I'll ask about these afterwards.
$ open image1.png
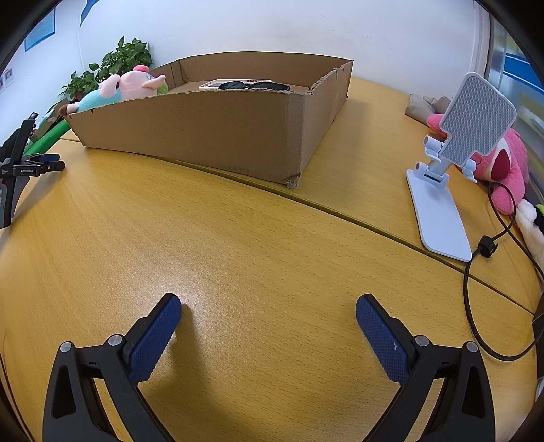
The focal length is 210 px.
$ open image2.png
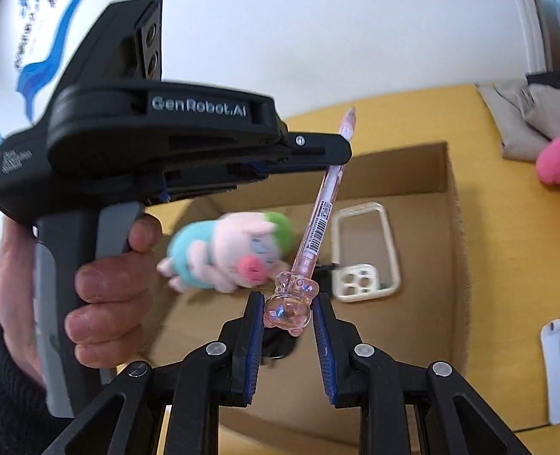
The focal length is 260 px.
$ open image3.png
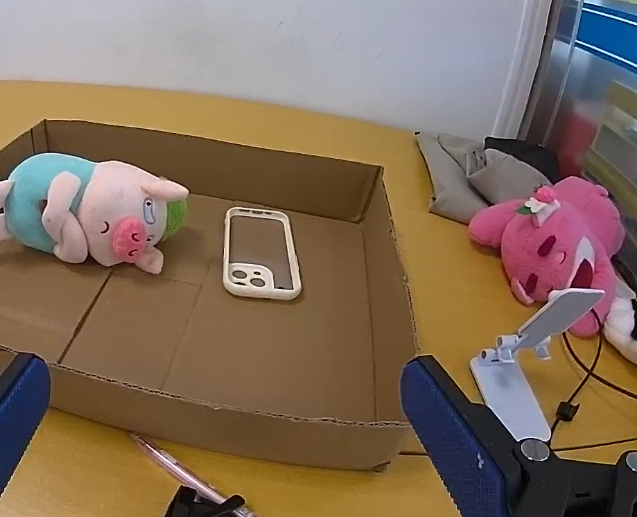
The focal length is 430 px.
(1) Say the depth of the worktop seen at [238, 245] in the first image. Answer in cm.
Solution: Approximately 13.7 centimeters
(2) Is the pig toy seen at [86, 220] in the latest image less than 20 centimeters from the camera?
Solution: No
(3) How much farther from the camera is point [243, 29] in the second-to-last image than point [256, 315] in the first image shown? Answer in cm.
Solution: 51.6 centimeters
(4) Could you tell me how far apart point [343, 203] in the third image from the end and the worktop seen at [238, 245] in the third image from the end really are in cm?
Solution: Approximately 8.8 centimeters
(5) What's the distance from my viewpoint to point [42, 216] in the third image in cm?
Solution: Approximately 33.0 centimeters
